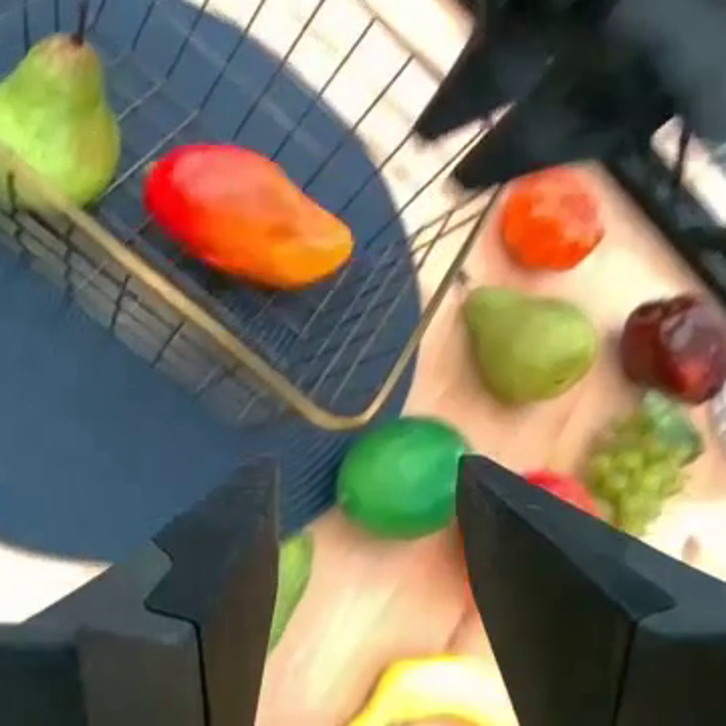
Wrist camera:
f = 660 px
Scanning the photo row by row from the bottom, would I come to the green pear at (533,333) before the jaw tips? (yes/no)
no
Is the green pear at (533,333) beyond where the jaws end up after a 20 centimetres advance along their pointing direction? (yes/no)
yes
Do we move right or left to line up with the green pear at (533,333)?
right
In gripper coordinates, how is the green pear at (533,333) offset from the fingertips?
right by 13.5 centimetres, down by 6.8 centimetres, forward by 31.0 centimetres
